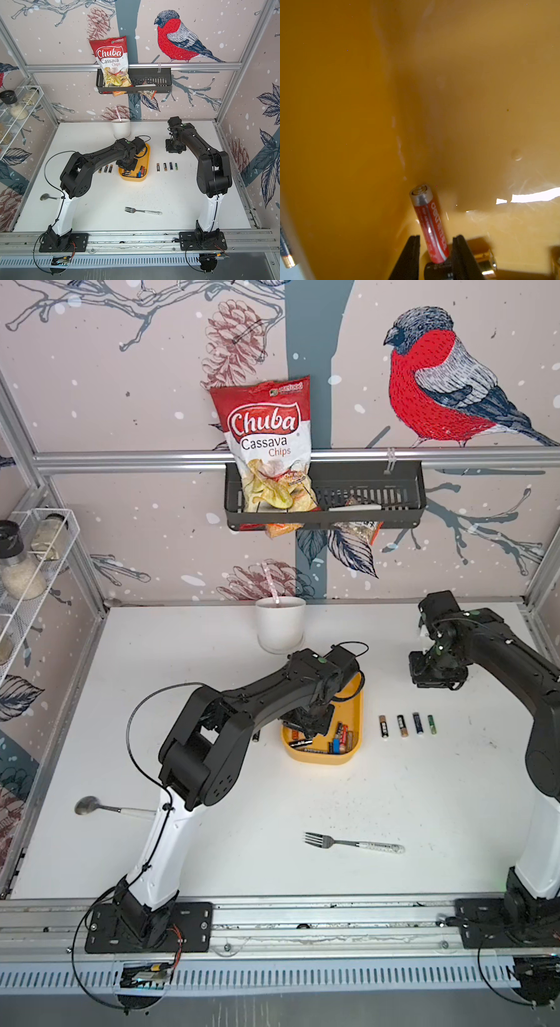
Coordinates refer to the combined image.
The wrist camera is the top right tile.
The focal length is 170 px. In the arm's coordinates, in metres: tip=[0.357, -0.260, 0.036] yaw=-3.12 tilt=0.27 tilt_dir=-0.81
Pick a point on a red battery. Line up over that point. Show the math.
Red battery: pixel (429, 220)
Spot straight below the gripper: (440, 226)
Gap right in the picture ~ -0.007 m
Gap up in the picture ~ 0.005 m
Picture right, in the arm's axes = (cos(yaw), sin(yaw)) = (cos(-3.12), sin(-3.12)) = (-1.000, -0.022)
Picture up, in the arm's axes = (-sin(yaw), cos(yaw)) = (0.022, -1.000)
Move = gap right * picture right + gap up * picture up = -0.007 * (-1.000, -0.022) + 0.005 * (0.022, -1.000) = (0.007, -0.005) m
Target = tip + move = (0.357, -0.260) + (0.007, -0.005) = (0.364, -0.265) m
Length of the move = sqrt(0.007**2 + (-0.005)**2) = 0.009 m
Lined up before moving (within 0.02 m)? 0.009 < 0.02, so yes
